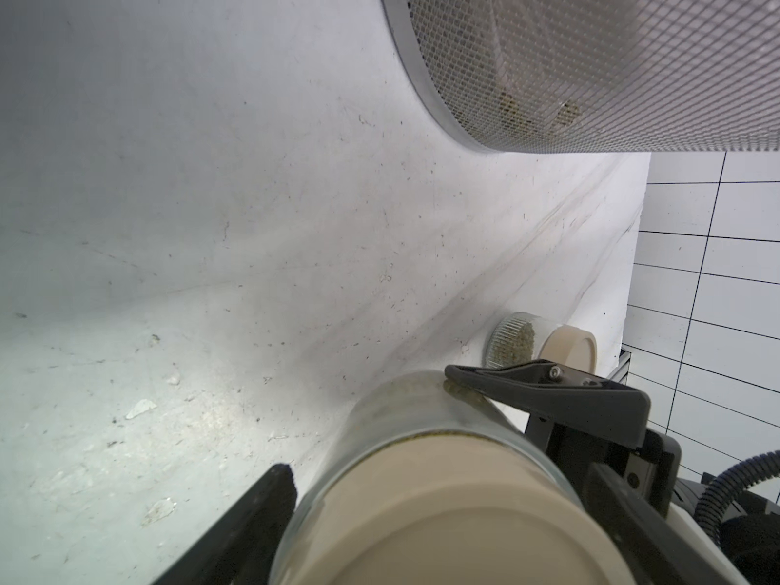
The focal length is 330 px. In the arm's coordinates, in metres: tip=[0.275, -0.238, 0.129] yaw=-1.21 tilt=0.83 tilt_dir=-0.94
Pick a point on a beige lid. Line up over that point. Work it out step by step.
Beige lid: pixel (569, 348)
Where the gripper would land: (278, 357)
Gap right in the picture ~ 0.194 m
Gap up in the picture ~ -0.037 m (measured in the arm's xy plane; from this camera angle, the point appears above the landing spot)
Picture right, in the arm's axes = (cos(yaw), sin(yaw)) = (cos(-1.21), sin(-1.21)) = (0.353, -0.936)
Picture up, in the arm's axes = (-sin(yaw), cos(yaw)) = (0.936, 0.353)
Move = gap right * picture right + gap up * picture up = 0.194 * (0.353, -0.936) + (-0.037) * (0.936, 0.353) = (0.034, -0.195) m
Target = tip + move = (0.275, -0.238) + (0.034, -0.195) = (0.309, -0.433) m
Distance to move = sqrt(0.034**2 + (-0.195)**2) = 0.198 m
Lined up already (within 0.02 m)? 0.198 >= 0.02, so no
